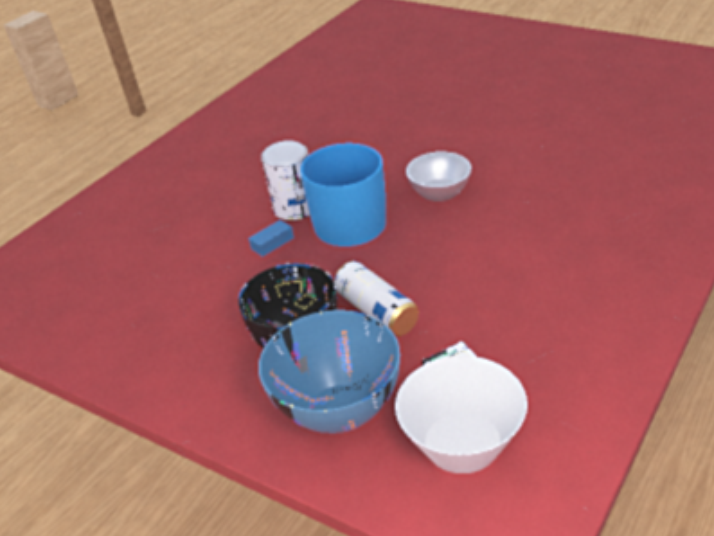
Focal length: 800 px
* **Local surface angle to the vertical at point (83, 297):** 90°
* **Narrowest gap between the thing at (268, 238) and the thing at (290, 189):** 2.6 cm
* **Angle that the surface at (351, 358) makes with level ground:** 56°
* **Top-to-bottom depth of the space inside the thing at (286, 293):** 5.1 cm
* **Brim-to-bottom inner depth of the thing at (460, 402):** 7.0 cm
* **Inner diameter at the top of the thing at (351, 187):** 12.0 cm
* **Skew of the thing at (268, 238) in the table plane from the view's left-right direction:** 42°
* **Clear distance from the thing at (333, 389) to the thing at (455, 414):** 1.0 cm
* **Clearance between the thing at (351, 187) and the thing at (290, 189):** 0.9 cm
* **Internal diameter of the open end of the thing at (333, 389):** 16.5 cm
